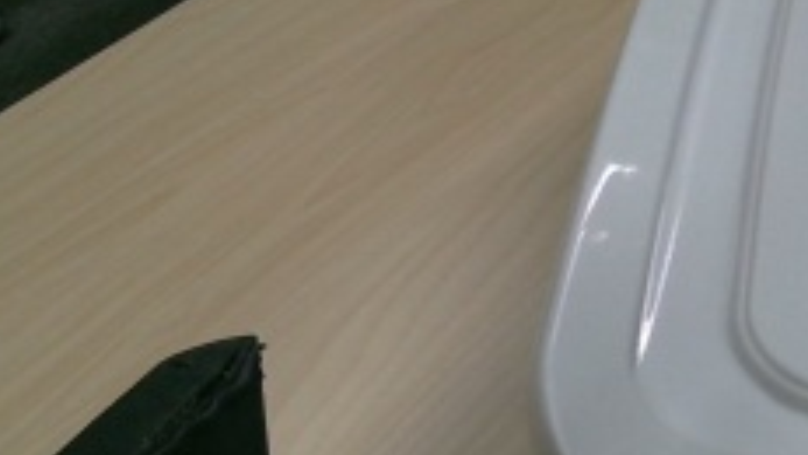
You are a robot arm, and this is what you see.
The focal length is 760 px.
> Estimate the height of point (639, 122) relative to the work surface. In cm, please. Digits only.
13.2
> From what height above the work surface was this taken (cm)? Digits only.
25.8
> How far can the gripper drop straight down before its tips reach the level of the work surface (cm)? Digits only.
15.6
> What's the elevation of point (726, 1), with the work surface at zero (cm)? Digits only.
13.2
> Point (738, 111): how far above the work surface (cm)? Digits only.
12.8
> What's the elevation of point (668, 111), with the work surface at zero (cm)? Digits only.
13.1
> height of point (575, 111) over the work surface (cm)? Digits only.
0.0
